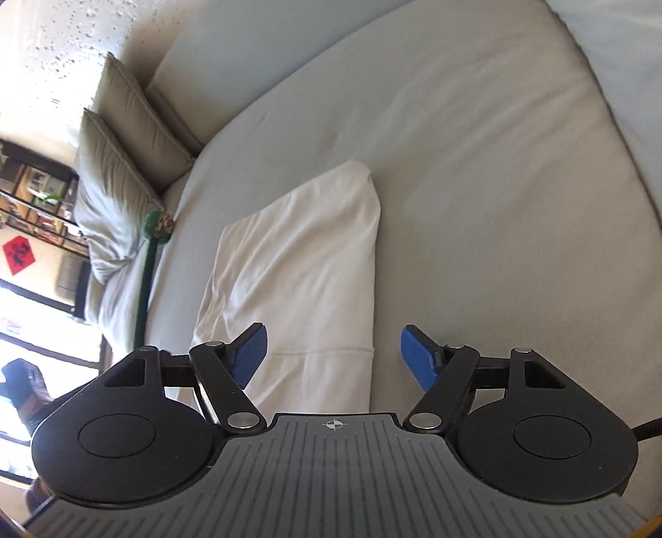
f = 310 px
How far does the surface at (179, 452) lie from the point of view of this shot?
~0.044 meters

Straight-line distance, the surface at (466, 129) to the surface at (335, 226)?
~0.108 meters

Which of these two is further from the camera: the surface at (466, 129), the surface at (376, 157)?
the surface at (376, 157)

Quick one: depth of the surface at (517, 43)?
~0.168 meters

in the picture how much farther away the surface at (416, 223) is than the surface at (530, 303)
~0.056 meters

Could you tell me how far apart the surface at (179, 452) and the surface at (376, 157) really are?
~0.220 meters

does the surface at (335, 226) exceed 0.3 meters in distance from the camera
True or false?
false

